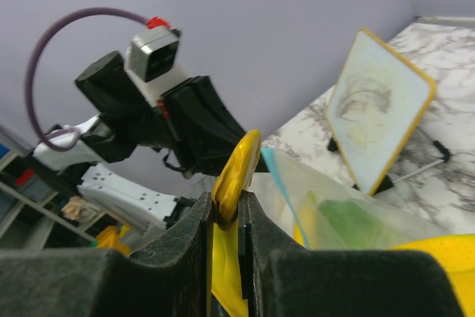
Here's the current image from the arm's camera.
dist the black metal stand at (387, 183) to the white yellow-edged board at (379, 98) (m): 0.146
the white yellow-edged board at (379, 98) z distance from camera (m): 0.471
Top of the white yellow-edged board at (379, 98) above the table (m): 0.166
